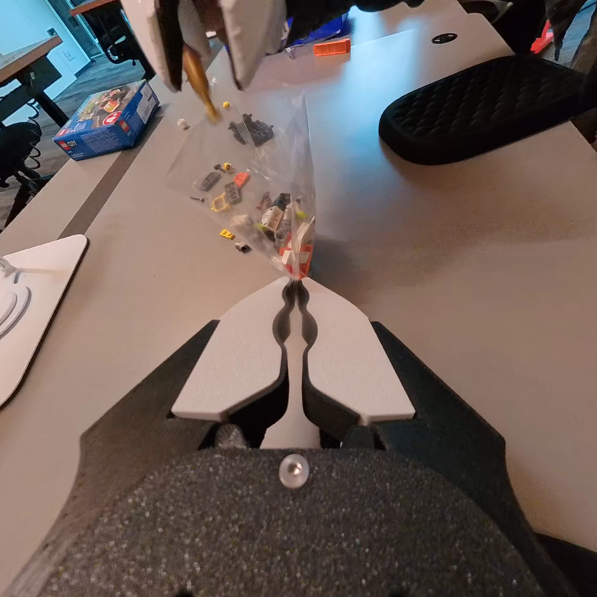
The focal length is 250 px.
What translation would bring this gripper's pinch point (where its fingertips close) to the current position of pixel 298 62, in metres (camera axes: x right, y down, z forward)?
(0.000, -0.448, 0.340)

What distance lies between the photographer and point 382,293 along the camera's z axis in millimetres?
199

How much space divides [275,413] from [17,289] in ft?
1.32

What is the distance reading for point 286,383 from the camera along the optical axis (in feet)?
0.27

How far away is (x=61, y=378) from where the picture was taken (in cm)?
22.8

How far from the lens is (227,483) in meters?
0.05

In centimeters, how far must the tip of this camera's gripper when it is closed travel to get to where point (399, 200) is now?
16.5

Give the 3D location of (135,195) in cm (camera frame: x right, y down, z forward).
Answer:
(-24.0, -15.2, 36.9)

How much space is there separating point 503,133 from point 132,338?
15.81 inches

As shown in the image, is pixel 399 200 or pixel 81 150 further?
pixel 81 150

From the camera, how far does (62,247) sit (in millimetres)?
334

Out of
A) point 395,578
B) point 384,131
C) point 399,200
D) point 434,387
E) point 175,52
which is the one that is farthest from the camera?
point 384,131

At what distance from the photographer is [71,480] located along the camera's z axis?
178 mm

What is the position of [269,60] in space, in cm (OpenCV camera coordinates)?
(-6.1, -50.0, 52.7)

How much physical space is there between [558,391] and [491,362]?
33 millimetres

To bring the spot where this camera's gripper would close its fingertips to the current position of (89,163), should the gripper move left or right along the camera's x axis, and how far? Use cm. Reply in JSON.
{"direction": "left", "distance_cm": 38.9}

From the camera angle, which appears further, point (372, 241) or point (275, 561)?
point (372, 241)

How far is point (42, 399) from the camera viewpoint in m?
0.22

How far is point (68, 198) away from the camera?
41.5 centimetres

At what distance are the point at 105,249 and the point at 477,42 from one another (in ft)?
1.93

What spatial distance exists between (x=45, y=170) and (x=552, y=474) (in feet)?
12.38

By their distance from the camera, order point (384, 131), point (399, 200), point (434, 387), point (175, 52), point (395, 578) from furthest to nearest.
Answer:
point (384, 131), point (399, 200), point (175, 52), point (434, 387), point (395, 578)

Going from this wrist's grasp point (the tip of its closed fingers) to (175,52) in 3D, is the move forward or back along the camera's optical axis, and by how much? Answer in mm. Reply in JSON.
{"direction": "back", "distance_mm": 35}

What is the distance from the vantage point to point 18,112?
262.5 cm

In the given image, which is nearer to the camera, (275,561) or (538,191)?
(275,561)

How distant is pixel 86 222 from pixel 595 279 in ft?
1.80

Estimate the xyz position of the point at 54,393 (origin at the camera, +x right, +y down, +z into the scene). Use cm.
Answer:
(-21.4, 8.4, 22.0)
